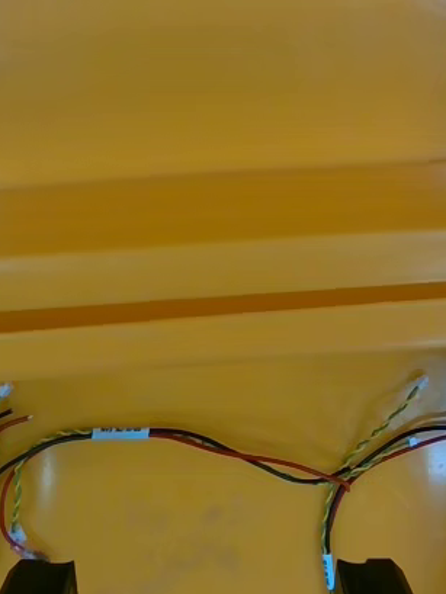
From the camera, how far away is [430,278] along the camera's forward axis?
15.1cm

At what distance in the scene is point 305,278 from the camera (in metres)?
0.15

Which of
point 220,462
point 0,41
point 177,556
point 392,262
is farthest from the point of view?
point 177,556

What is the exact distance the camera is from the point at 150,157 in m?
0.20

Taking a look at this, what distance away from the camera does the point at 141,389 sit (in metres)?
0.23

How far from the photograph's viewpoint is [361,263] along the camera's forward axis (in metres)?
0.15

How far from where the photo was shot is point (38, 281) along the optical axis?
0.15 metres

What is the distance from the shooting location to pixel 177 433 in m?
0.23

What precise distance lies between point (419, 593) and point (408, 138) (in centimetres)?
22.4

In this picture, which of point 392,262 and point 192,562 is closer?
point 392,262

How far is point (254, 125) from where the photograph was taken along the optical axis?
0.20 metres

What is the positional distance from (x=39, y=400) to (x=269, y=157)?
0.13 meters

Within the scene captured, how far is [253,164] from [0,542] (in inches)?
8.02

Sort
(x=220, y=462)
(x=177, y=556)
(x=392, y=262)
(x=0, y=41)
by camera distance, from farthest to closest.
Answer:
1. (x=177, y=556)
2. (x=220, y=462)
3. (x=0, y=41)
4. (x=392, y=262)

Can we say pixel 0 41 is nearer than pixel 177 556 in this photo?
Yes

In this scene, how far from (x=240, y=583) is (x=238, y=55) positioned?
9.34 inches

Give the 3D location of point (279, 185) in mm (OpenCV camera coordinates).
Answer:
(19, -37, 192)

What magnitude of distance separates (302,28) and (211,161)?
0.05m

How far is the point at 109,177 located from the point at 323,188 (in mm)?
73

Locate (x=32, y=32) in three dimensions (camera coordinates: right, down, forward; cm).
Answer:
(-6.0, -8.4, 18.0)

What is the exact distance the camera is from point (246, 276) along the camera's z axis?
0.15 meters

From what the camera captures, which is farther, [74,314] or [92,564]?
[92,564]

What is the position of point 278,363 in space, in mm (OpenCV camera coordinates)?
(22, 27, 231)
